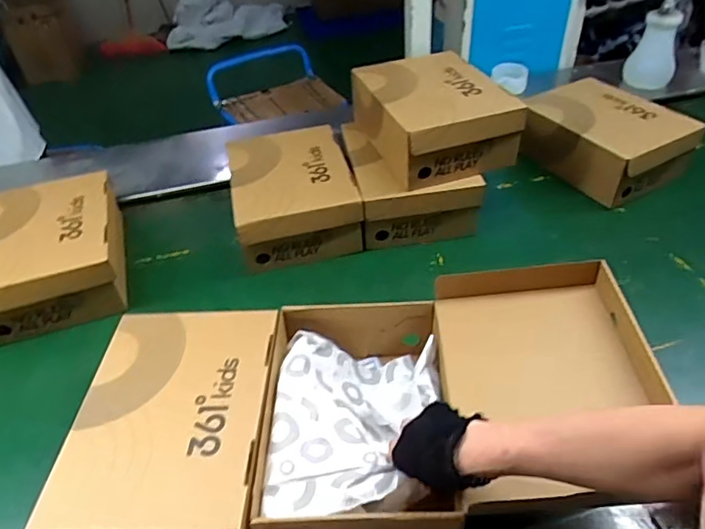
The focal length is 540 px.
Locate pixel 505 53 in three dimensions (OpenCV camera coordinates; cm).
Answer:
(41.9, -57.7, 146.1)

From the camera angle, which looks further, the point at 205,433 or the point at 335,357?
the point at 335,357

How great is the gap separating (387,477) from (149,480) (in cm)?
24.4

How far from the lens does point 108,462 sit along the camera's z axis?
0.569 meters

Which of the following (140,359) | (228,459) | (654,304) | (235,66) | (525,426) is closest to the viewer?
(525,426)

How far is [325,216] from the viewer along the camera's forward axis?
90.6 centimetres

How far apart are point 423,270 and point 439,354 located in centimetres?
26.3

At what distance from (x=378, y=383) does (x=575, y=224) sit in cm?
52.1

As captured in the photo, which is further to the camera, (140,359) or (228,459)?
(140,359)

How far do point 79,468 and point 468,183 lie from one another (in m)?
0.701

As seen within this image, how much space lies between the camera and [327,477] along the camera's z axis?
0.557 m

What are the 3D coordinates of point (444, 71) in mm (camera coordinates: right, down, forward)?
(173, -362, 1005)

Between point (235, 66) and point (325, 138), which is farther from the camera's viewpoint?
point (235, 66)

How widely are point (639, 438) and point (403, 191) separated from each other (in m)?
0.587

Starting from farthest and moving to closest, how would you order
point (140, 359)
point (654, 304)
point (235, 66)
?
point (235, 66), point (654, 304), point (140, 359)

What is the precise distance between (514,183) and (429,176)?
0.276 m

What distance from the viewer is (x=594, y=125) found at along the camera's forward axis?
3.477 feet

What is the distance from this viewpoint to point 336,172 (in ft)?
3.180

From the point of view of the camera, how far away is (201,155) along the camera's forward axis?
1.296 meters

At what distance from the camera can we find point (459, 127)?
0.859 meters

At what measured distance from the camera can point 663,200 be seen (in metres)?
1.044

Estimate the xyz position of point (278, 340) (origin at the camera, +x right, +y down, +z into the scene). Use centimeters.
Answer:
(-9.5, 9.7, 68.9)

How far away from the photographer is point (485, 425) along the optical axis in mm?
480
